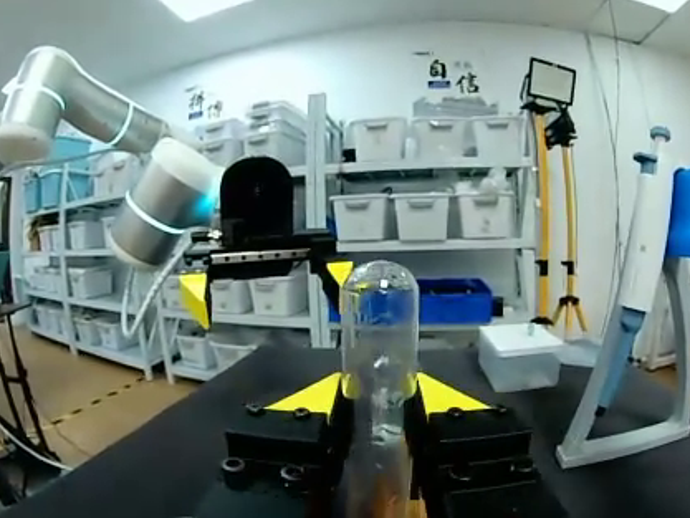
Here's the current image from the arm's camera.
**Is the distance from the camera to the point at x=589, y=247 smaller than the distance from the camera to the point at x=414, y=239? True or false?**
False

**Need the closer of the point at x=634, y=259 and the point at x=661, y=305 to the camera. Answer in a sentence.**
The point at x=634, y=259 is closer to the camera.

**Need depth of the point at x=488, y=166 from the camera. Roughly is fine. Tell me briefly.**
1.6 m, roughly.

